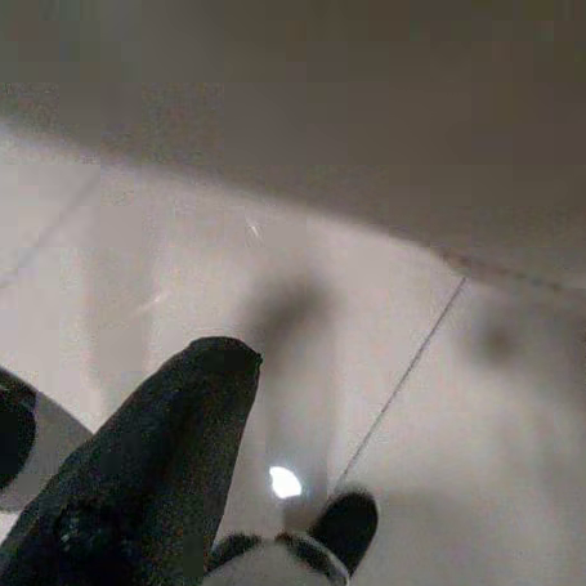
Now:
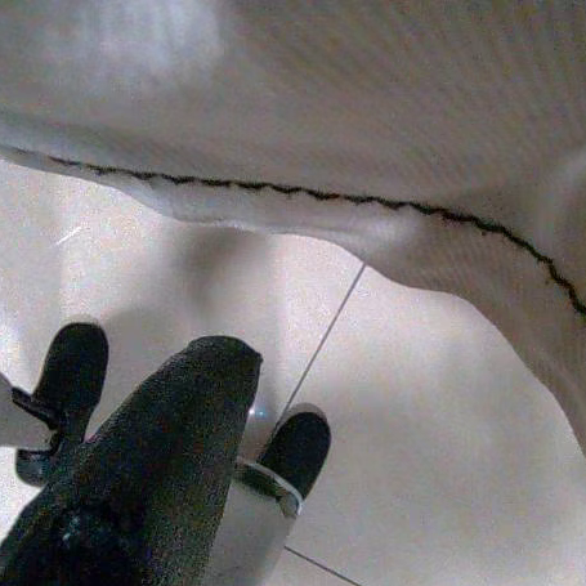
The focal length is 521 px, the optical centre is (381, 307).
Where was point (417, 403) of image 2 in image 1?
[465, 490]
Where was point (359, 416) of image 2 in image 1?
[407, 499]
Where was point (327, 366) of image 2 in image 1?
[379, 446]
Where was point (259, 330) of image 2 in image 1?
[317, 406]
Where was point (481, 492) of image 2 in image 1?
out of view
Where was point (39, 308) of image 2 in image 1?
[125, 373]
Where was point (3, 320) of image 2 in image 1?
[94, 382]
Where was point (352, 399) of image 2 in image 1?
[401, 481]
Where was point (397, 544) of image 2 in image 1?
out of view
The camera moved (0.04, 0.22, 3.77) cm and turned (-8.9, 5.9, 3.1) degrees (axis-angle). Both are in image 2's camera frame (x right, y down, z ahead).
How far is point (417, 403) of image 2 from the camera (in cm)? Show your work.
Match in image 1: (465, 490)
Lens distortion: small
Without the rotation = (465, 490) rotated by (8.9, -5.9, -3.1) degrees = (415, 398)
Parallax in y = 398 - 403 = -5 px, too small to triangulate
Depth: about 62.3 cm
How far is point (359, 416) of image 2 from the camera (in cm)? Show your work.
Match in image 1: (407, 499)
Lens distortion: small
Without the rotation = (407, 499) rotated by (8.9, -5.9, -3.1) degrees = (361, 411)
Parallax in y = 411 - 416 = -5 px, too small to triangulate
Depth: about 61.9 cm
